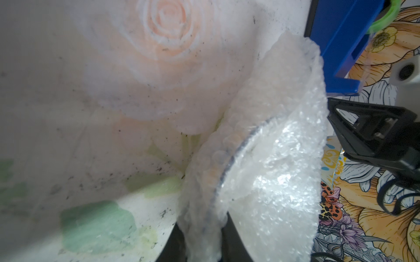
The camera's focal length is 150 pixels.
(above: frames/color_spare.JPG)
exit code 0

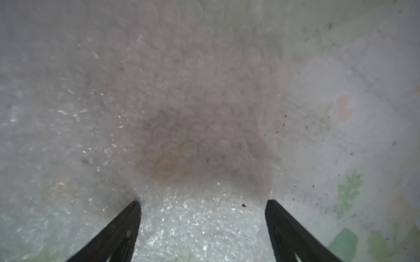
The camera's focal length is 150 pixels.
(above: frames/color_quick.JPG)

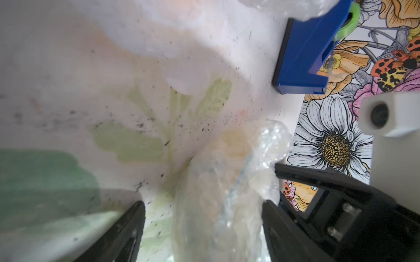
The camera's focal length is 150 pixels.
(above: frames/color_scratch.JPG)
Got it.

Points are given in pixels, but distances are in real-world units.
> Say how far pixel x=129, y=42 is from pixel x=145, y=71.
1.2 cm
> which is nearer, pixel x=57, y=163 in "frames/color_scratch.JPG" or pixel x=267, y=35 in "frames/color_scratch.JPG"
pixel x=57, y=163 in "frames/color_scratch.JPG"
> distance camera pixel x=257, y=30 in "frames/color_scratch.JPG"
14.3 cm
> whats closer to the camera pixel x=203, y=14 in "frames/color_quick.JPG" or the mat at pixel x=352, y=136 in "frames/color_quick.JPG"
pixel x=203, y=14 in "frames/color_quick.JPG"
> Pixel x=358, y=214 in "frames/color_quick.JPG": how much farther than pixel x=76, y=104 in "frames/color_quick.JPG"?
3.6 cm
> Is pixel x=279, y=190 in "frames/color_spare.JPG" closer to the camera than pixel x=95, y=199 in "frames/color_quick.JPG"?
nope
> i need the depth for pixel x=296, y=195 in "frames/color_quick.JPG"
10.6 cm
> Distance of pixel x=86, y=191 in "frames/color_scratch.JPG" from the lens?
6.8 cm
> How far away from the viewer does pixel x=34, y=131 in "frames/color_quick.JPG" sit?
8.1 cm
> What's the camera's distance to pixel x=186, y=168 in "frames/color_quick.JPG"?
9.4 cm
